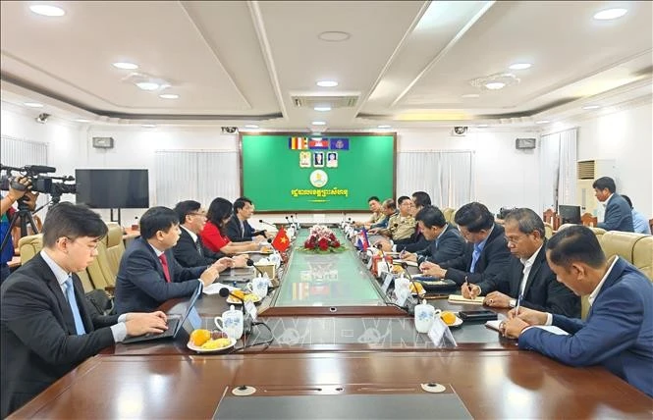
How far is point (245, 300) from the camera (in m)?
2.17
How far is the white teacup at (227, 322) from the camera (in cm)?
167.1
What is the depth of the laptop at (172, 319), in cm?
176.9
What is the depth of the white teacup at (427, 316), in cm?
175.9
